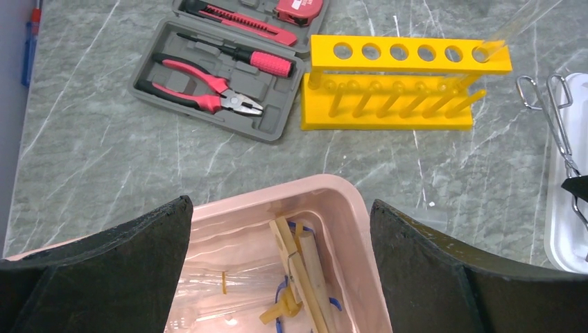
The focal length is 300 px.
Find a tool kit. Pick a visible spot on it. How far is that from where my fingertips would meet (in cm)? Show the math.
Where the fingertips would meet: at (280, 203), depth ~ 14.9 cm
Tool kit: at (219, 72), depth ~ 39.2 cm
Forward = object depth - fingertip depth = 39.2 - 14.9 = 24.3 cm
Right of the fingertips ~ -9.1 cm
Down from the fingertips ~ -14.3 cm
Total distance = sqrt(forward**2 + right**2 + down**2) = sqrt(24.3**2 + (-9.1)**2 + (-14.3)**2) = 29.6 cm
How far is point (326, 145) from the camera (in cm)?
39.4
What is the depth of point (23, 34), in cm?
42.1
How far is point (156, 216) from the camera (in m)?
0.112
